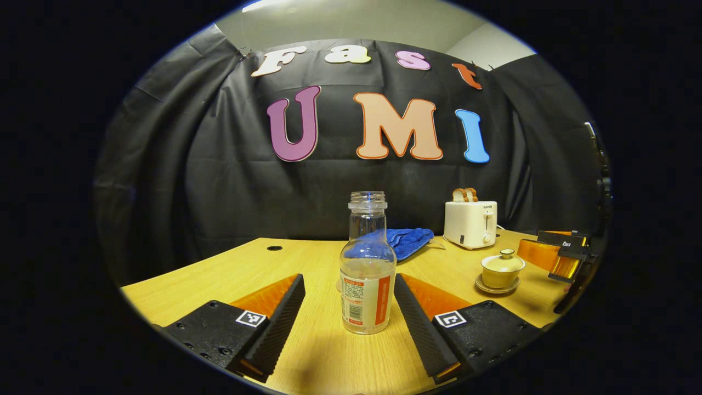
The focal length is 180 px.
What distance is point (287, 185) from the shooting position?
60.2 cm

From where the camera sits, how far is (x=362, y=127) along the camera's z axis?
0.565 meters

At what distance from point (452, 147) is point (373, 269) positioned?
65.3cm

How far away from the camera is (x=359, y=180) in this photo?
591 mm

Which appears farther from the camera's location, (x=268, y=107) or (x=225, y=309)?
(x=268, y=107)

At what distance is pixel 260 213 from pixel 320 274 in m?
0.400

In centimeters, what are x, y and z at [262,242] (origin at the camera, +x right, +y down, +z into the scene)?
(-33.0, 17.3, 58.4)

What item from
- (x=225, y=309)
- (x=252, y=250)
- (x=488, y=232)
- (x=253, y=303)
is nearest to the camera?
(x=225, y=309)

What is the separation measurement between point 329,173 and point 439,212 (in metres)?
0.434

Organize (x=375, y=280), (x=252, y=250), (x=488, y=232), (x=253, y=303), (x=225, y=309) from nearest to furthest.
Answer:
(x=225, y=309) < (x=253, y=303) < (x=375, y=280) < (x=488, y=232) < (x=252, y=250)

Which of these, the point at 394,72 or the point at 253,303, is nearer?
the point at 253,303

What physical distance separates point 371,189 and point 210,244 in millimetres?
745

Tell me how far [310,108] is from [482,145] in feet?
2.433

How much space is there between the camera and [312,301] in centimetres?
23.6

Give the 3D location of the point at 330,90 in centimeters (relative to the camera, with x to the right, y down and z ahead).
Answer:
(-7.5, -48.7, 55.2)

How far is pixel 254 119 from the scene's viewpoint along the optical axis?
57.8 centimetres

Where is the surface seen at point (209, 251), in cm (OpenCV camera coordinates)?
(-64.2, 25.9, 58.0)

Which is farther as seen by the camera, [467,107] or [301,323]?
[467,107]

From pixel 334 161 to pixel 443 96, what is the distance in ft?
1.947

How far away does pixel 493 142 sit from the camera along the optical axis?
1.879ft

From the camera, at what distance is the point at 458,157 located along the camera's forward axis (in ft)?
1.904

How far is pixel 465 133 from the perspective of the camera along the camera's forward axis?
57.2cm

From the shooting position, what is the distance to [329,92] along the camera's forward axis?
552 millimetres
